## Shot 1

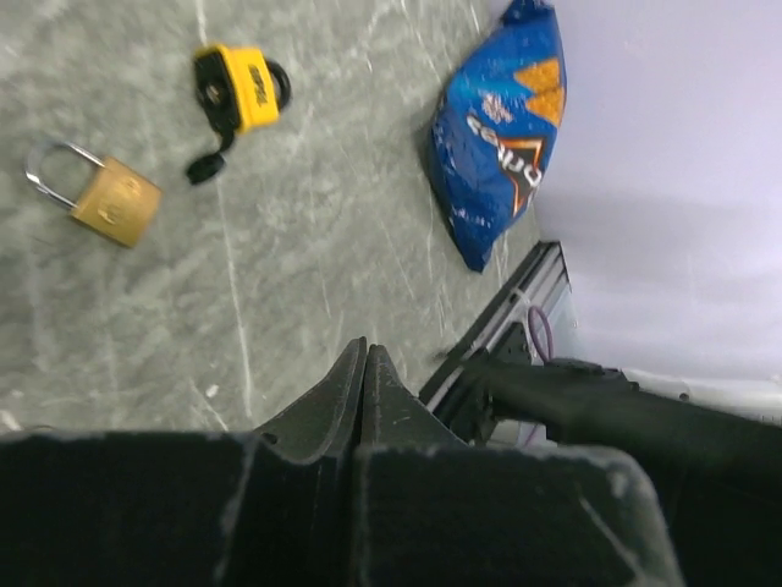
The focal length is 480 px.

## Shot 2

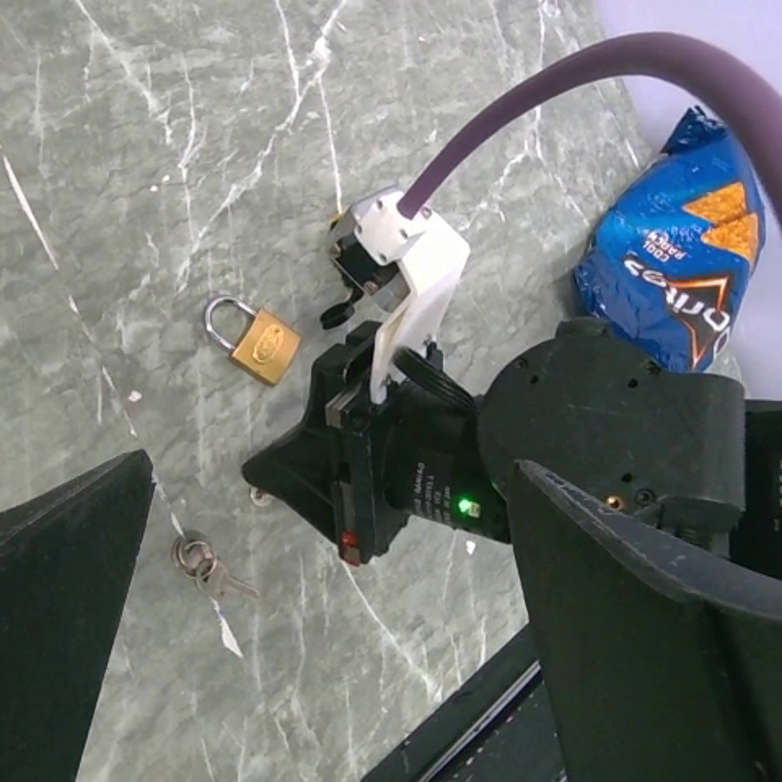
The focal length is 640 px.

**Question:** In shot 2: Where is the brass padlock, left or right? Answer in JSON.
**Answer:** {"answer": "left"}

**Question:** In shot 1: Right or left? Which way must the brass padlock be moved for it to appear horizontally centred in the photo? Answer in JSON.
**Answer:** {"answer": "right"}

